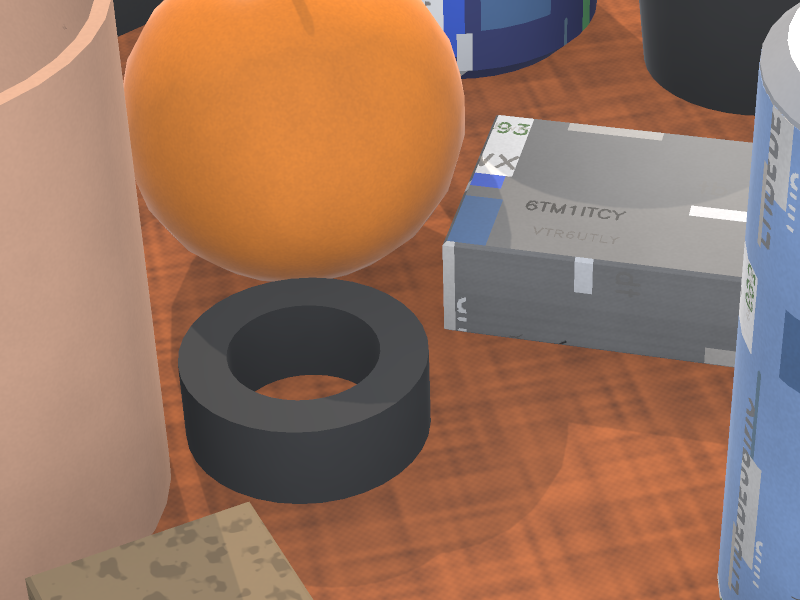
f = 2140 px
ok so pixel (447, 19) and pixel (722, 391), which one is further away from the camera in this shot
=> pixel (447, 19)
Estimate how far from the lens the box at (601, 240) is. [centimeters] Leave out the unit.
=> 46.5
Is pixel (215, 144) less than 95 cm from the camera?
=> yes
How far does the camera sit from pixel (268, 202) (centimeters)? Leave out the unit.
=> 45.5
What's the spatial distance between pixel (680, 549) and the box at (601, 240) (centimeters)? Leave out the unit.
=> 7.6
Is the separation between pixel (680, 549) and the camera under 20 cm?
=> no
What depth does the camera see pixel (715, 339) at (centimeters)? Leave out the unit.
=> 46.3
